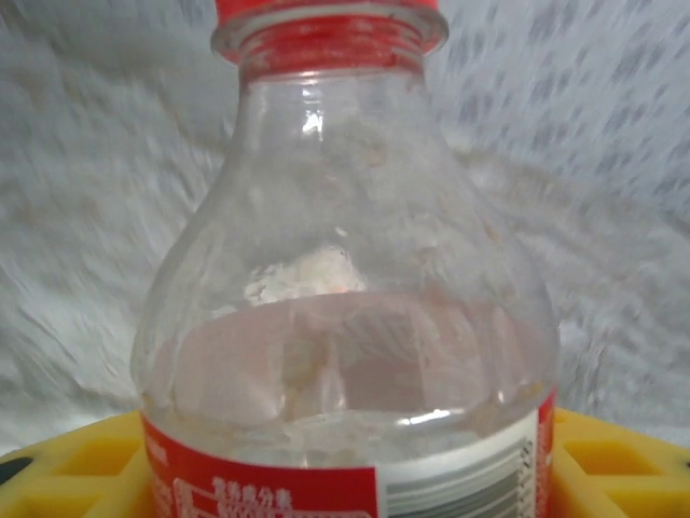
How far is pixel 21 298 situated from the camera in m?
0.32

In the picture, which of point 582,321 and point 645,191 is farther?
point 645,191

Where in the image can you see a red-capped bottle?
(345, 324)

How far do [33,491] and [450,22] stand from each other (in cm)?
49.2

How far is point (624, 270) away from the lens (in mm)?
568

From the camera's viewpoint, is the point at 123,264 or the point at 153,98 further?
the point at 153,98

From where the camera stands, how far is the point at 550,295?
50.4 centimetres

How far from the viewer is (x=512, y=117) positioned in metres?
0.54

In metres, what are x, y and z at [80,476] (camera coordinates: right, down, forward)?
(-0.038, 0.031, 0.059)

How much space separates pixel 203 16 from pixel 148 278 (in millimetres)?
300

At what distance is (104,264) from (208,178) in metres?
0.12

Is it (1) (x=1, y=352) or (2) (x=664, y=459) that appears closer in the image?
(2) (x=664, y=459)

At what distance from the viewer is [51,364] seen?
1.011ft

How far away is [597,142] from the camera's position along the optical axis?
1.856 feet

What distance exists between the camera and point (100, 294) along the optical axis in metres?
0.34

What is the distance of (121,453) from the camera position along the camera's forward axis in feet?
0.22

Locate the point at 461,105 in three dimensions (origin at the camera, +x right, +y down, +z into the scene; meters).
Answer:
(0.141, -0.195, 0.533)

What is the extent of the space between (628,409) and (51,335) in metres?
0.58
